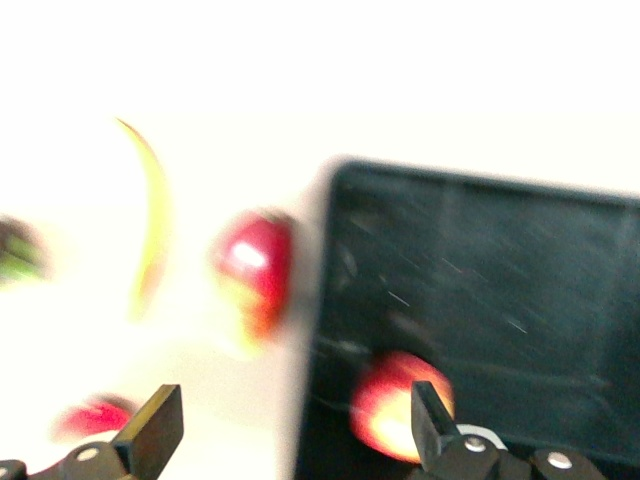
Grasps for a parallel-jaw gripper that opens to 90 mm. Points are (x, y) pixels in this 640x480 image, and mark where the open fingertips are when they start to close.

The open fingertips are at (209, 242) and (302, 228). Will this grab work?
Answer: Yes

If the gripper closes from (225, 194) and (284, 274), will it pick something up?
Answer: No

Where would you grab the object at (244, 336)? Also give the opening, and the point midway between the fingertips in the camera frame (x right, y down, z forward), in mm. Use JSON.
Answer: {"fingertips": [[207, 277], [312, 287]], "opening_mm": 83, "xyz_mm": [-49, 29, 298]}

